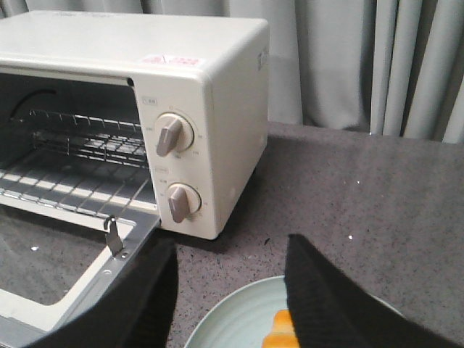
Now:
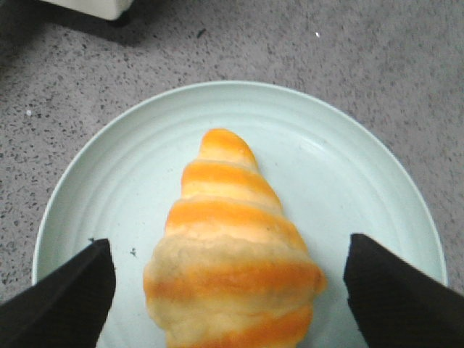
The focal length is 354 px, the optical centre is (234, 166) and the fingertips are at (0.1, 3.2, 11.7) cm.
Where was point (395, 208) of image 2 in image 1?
out of view
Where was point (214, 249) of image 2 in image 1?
out of view
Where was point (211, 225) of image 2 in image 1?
out of view
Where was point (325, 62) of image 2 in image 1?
[358, 257]
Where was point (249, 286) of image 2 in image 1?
out of view
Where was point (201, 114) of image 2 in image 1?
[271, 299]
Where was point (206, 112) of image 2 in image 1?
[275, 298]
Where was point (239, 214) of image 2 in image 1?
out of view
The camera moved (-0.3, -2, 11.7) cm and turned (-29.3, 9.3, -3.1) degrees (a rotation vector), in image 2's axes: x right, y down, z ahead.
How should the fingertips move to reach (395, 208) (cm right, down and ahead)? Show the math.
Match in image 1: out of view, so can't triangulate
Depth: about 21.1 cm
Right of the camera = (x - centre x) * depth / focal length = (395 - 234) * 21.1 / 354 = 9.6 cm
Down from the camera = (y - centre y) * depth / focal length = (208 - 166) * 21.1 / 354 = 2.5 cm
Offset = (right, down, depth) - fingertips = (9.6, 2.5, 21.1) - (0.1, 3.2, 11.7) = (9.5, -0.7, 9.4) cm
If I closed now, would that point be between the fingertips? no
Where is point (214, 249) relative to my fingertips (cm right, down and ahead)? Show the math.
Match in image 1: out of view, so can't triangulate
Depth: about 15.5 cm
Right of the camera = (x - centre x) * depth / focal length = (214 - 234) * 15.5 / 354 = -0.9 cm
Down from the camera = (y - centre y) * depth / focal length = (249 - 166) * 15.5 / 354 = 3.6 cm
Offset = (right, down, depth) - fingertips = (-0.9, 3.6, 15.5) - (0.1, 3.2, 11.7) = (-1.0, 0.4, 3.8) cm
If I closed now, would that point be between the fingertips? no
